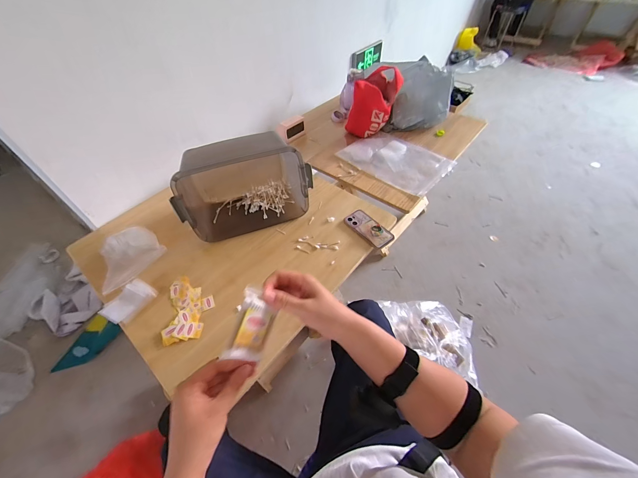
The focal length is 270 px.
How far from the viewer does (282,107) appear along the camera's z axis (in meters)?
1.437

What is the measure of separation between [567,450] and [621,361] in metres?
1.283

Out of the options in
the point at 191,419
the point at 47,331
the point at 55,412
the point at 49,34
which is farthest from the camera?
the point at 47,331

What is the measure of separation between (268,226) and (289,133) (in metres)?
0.543

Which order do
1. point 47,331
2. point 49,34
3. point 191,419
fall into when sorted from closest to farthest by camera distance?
point 191,419 → point 49,34 → point 47,331

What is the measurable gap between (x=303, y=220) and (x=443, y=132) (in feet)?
2.738

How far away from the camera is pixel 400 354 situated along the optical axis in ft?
1.172

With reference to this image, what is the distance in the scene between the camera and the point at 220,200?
0.992 metres

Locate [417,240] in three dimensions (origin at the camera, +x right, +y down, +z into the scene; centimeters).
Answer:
(56.2, 0.9, 156.5)

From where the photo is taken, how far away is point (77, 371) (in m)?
1.102

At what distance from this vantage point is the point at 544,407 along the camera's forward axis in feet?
3.404

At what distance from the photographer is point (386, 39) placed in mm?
2021

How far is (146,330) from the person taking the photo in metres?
0.698

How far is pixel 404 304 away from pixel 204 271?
0.750 m

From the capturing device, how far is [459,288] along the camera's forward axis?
1.347m

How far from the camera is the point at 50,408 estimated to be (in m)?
1.032

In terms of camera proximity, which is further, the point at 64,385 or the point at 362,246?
the point at 64,385

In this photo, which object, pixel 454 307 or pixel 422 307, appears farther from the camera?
pixel 454 307

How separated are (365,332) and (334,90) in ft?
5.458

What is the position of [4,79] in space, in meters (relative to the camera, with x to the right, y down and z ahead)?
(-0.794, -0.402, 0.690)

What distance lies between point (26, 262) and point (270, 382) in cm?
148.3

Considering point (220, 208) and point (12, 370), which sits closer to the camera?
point (220, 208)

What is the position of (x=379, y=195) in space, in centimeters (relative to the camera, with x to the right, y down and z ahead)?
(22.5, -16.0, 100.9)
